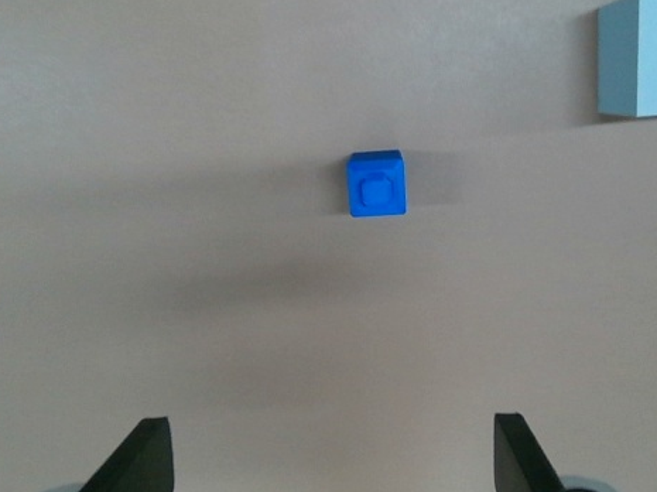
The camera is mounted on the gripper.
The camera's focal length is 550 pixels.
**Is the camera more than 120 cm away from the spot at <16, 241>? Write 1 for yes and 0 for no.**
0

**Is the camera more than 30 cm away from the spot at <341, 110>? Write 1 for yes and 0 for no.**
1

**Is the camera more than 20 cm away from the spot at <317, 26>? Write 1 for yes and 0 for no.**
1

**Is the camera more than 27 cm away from the spot at <383, 200>? Write 1 for yes and 0 for no.**
1

**Is the camera more than 20 cm away from the spot at <273, 433>? Write 1 for yes and 0 for no.**
1

